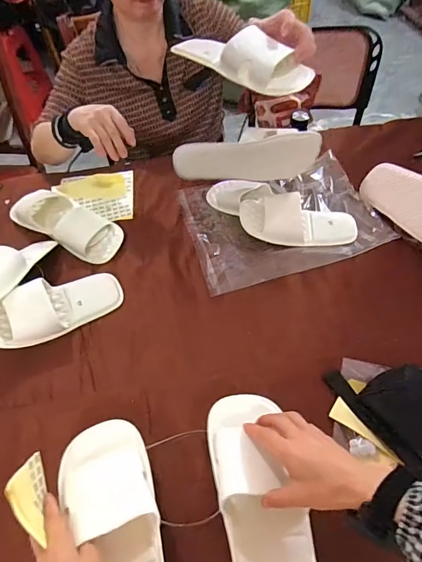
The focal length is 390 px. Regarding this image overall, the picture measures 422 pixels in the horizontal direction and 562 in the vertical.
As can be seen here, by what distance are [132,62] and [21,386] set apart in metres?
0.73

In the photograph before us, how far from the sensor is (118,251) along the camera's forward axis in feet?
2.59

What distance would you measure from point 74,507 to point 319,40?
1.46 m

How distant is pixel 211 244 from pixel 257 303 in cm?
15.6

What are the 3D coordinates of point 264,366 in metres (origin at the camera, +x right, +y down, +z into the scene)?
(0.086, 0.139, 0.638)

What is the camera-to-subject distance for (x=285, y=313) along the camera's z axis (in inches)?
26.91

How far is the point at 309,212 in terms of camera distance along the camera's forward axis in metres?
0.80

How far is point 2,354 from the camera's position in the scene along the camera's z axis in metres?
0.64

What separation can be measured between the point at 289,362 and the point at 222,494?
0.775 feet

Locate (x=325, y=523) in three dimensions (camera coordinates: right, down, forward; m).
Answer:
(0.144, 0.305, 0.497)

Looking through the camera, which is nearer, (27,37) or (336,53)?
(336,53)

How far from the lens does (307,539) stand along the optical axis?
474 mm

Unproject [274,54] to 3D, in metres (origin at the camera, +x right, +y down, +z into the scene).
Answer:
(0.102, -0.361, 0.629)

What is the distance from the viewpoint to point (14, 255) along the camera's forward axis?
0.67m

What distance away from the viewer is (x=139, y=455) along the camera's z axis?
0.51 metres

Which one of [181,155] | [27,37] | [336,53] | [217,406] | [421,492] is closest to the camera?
[421,492]

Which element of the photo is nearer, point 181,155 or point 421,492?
point 421,492

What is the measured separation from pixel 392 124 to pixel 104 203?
27.47 inches

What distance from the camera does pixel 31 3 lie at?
6.738 ft

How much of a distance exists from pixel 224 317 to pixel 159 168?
465mm

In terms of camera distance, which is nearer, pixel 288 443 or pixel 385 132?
pixel 288 443

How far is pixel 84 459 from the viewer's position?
50.9 centimetres

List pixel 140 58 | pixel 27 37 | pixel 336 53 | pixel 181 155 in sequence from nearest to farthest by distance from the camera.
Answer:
pixel 181 155, pixel 140 58, pixel 336 53, pixel 27 37
